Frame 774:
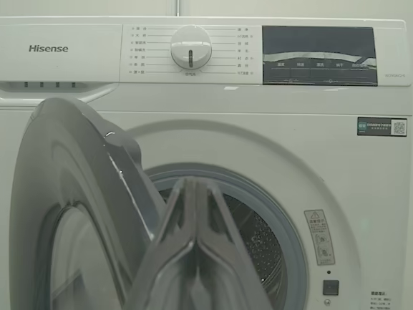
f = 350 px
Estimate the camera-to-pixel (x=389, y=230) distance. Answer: 45.7 cm
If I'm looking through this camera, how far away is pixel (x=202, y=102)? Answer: 44.8 cm
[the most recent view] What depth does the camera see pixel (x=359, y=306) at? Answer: 46.3 cm
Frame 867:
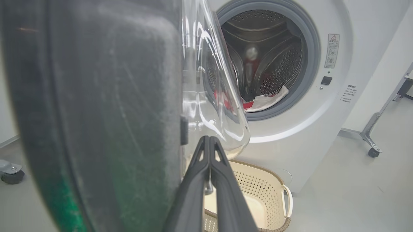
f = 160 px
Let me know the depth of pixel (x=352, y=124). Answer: 100.7 cm
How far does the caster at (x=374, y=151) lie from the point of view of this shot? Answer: 90.5 cm
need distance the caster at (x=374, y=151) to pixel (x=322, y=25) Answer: 101.5 cm
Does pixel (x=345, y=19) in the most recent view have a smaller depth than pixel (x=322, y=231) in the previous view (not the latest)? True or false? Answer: True
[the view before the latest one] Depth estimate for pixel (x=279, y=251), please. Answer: 48.5 cm
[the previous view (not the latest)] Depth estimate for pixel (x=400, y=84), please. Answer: 45.2 cm
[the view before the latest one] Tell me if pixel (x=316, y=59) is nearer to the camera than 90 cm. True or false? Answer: True
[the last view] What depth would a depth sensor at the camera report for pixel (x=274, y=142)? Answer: 50.1 cm
